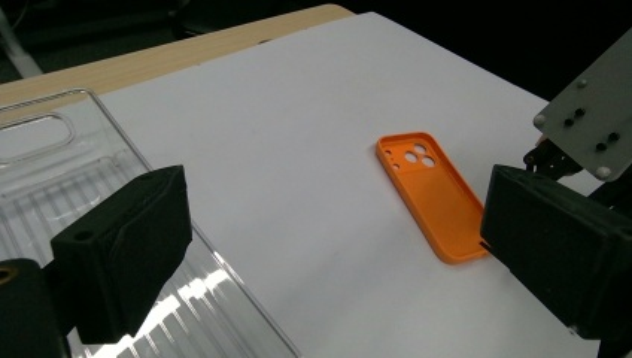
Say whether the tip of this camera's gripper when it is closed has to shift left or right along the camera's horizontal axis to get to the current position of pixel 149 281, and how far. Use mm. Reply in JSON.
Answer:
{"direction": "left", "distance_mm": 47}

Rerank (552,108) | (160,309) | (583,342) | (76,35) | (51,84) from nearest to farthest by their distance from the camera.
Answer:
1. (552,108)
2. (160,309)
3. (583,342)
4. (51,84)
5. (76,35)

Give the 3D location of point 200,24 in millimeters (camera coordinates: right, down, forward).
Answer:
(-327, -438, 911)

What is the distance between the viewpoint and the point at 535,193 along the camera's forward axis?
0.243 feet

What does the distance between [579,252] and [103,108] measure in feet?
0.910

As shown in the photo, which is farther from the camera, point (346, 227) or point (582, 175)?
point (582, 175)

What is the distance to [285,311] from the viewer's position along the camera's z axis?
234 mm

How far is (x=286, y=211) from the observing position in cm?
29.2

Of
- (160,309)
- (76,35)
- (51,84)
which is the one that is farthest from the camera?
(76,35)

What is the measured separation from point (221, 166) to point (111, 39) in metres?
1.626

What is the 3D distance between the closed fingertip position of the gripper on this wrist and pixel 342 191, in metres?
0.208

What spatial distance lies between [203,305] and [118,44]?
169.7cm

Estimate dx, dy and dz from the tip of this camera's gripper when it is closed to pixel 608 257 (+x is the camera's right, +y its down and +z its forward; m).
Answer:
(0.043, 0.012, -0.053)

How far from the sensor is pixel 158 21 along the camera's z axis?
1.700m

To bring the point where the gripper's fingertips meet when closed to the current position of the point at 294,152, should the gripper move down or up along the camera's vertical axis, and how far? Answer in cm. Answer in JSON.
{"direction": "up", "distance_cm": 3.0}

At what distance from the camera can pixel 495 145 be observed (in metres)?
0.416

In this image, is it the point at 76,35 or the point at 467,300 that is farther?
the point at 76,35

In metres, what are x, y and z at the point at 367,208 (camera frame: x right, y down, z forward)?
(0.049, 0.028, 0.310)

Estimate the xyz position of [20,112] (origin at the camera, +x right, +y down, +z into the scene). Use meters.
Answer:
(-0.293, -0.066, 0.318)

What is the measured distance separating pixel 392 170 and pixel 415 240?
0.077 metres

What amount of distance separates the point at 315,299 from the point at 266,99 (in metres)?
0.247

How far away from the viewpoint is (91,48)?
4.744 feet

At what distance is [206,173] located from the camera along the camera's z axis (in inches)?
11.91

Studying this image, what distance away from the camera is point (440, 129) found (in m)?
0.417

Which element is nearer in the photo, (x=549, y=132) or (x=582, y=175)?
(x=549, y=132)

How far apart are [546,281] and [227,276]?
0.213m

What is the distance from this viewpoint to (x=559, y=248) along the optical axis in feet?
0.222
